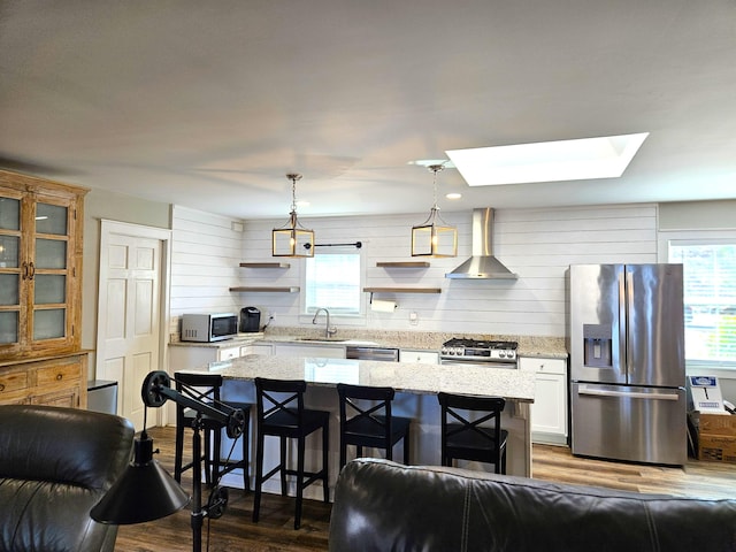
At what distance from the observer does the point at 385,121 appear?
2.64m

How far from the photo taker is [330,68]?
2.02m

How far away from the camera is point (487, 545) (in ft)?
4.18

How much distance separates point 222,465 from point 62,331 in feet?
5.40

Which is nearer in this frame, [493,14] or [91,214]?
[493,14]

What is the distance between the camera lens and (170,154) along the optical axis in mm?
3357

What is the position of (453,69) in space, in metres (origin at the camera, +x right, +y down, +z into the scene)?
(0.36, -0.86, 2.02)

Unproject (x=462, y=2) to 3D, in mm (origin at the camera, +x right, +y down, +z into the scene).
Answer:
(303, -872, 1544)

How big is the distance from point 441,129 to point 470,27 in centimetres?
107

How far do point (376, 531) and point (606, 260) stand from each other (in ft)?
15.6

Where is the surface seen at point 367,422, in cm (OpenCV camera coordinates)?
(0, 97, 321)

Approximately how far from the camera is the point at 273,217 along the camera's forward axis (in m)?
6.54

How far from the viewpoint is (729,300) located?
4.92 meters

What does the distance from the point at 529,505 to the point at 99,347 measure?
444 cm

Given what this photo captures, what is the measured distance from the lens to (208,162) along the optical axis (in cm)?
356

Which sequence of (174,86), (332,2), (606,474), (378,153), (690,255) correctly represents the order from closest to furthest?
(332,2), (174,86), (378,153), (606,474), (690,255)

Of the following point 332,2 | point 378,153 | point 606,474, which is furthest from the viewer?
point 606,474

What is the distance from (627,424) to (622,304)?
112 centimetres

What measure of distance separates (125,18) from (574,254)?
489 centimetres

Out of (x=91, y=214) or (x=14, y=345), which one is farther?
(x=91, y=214)

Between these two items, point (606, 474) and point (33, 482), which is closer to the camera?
point (33, 482)

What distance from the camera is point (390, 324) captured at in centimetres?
610

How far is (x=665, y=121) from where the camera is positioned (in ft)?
8.52
